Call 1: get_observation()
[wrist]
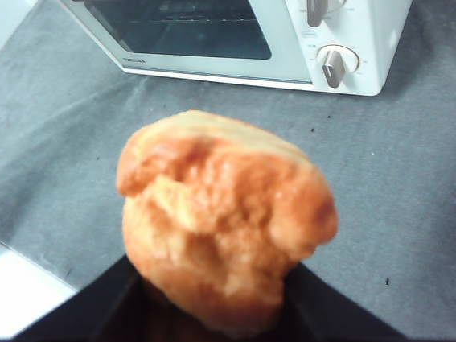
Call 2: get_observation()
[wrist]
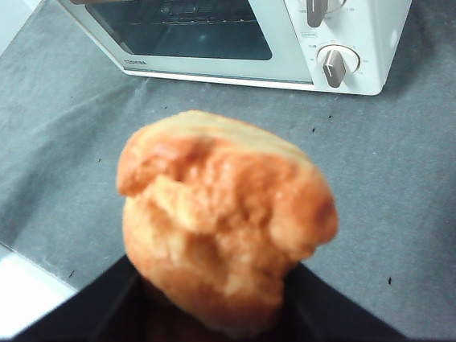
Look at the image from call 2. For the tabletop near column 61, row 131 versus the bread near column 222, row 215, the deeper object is the tabletop.
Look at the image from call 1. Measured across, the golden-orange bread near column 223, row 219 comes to 0.05m.
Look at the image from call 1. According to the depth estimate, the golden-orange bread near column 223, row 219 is 0.08m from the camera.
